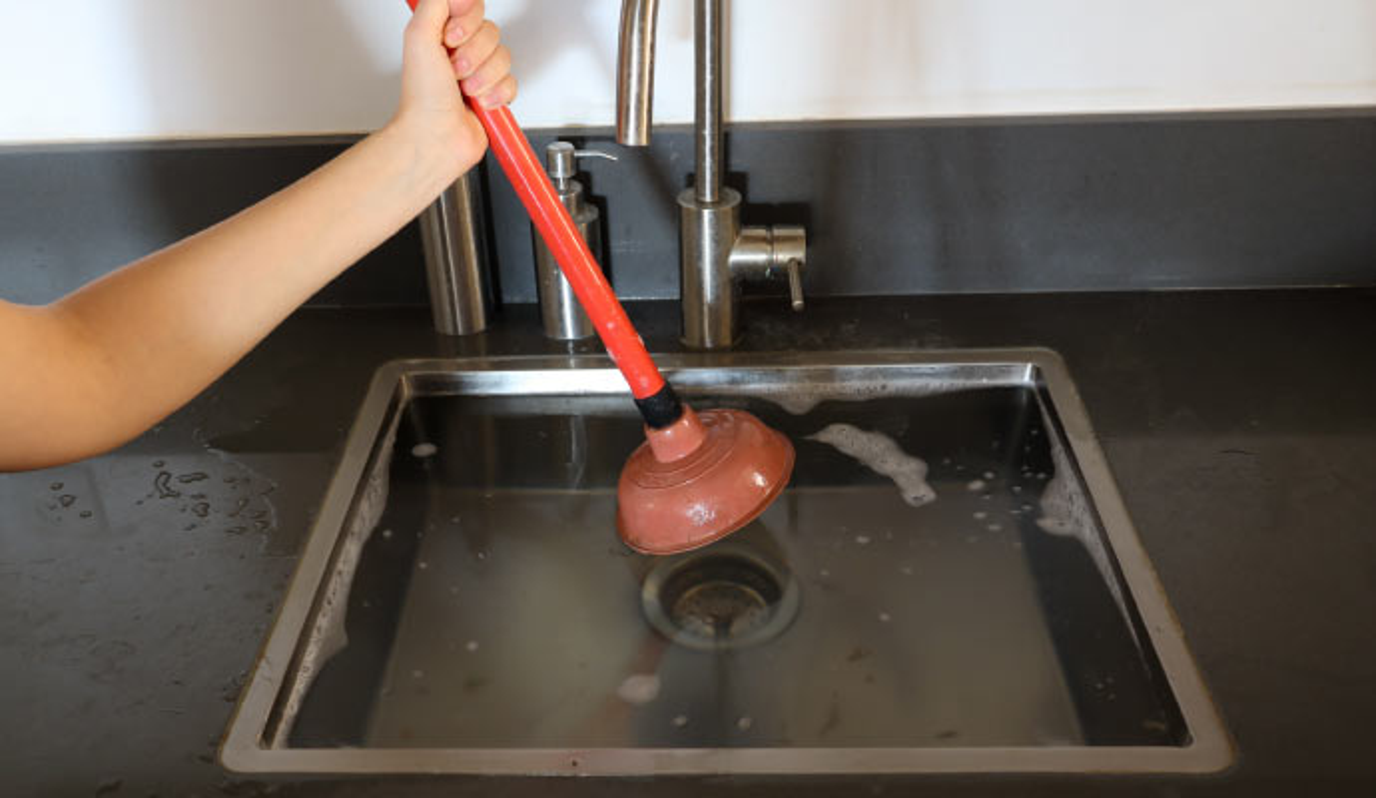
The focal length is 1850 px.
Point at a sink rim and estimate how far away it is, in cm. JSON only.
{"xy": [730, 763], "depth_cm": 119.5}
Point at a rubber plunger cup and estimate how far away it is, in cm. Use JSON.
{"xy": [700, 481], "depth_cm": 139.7}
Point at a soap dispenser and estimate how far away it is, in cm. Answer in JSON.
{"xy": [545, 264], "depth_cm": 155.0}
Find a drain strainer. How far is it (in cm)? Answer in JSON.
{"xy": [720, 599], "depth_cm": 141.1}
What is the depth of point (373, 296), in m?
1.651
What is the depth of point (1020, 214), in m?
1.592
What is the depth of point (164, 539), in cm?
136.9
